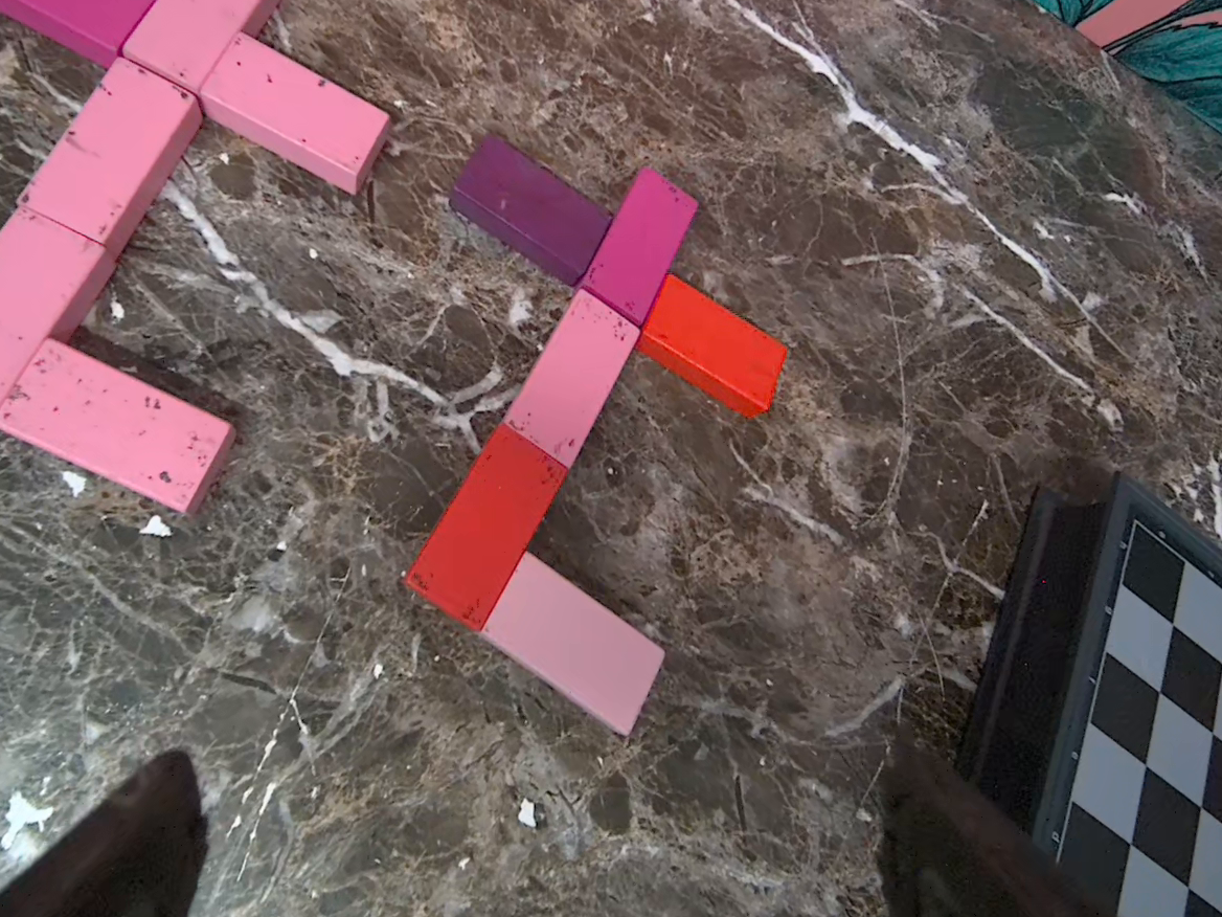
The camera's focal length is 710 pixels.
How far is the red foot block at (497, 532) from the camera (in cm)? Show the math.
Real size ≈ 2.9 cm
Edge pixels: (450, 504), (525, 549)
Apparent size = √((525 − 450)² + (549 − 504)²) = 87 px
Depth = focal length × real size / apparent size = 710 × 2.9 / 87 = 23.7 cm
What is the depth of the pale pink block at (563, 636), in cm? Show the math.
Real size ≈ 6.0 cm
Edge pixels: (503, 593), (647, 696)
Apparent size = √((647 − 503)² + (696 − 593)²) = 177 px
Depth = focal length × real size / apparent size = 710 × 6.0 / 177 = 24.1 cm
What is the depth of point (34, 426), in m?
0.212
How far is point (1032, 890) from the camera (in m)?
0.069
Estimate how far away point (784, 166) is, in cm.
33.7
